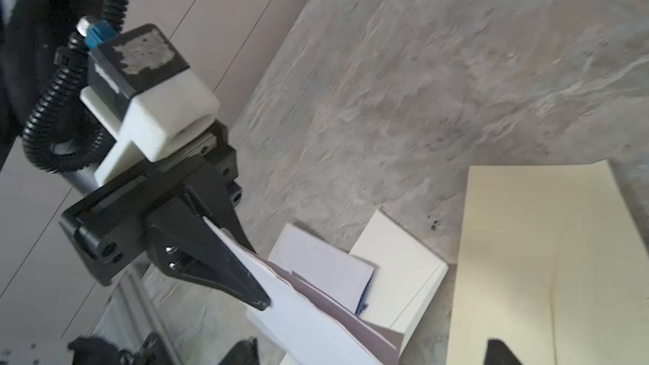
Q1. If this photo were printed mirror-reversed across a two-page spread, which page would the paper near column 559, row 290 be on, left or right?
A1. Left

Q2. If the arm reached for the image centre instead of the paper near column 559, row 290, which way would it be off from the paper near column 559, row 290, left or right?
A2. Left

